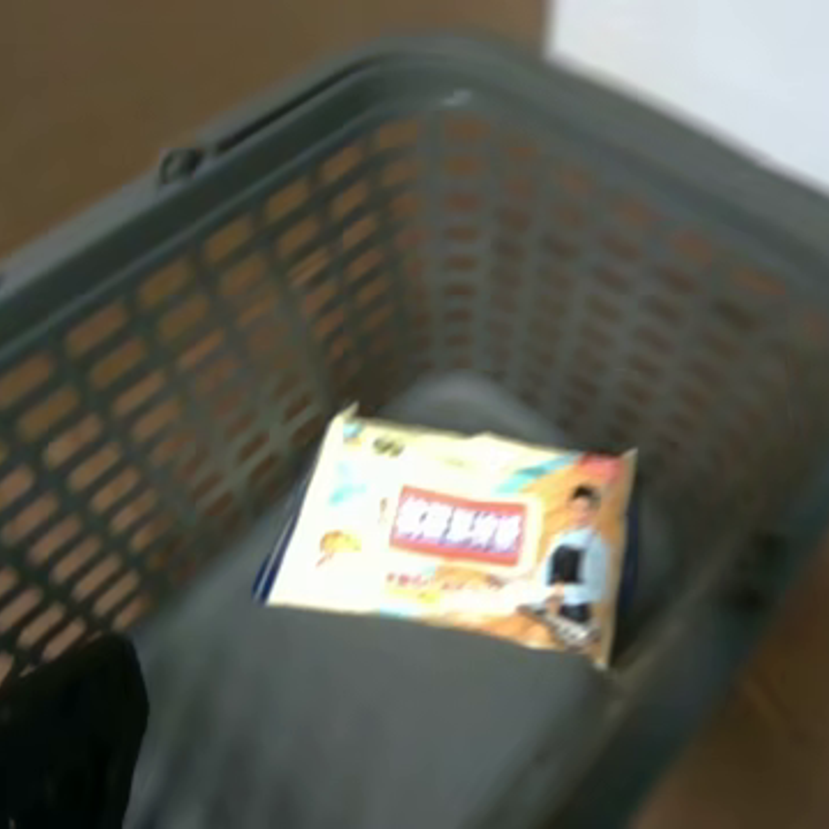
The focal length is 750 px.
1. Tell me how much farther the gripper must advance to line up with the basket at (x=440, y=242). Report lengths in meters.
0.388
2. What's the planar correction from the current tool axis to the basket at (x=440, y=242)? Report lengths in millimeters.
left by 34, down by 35
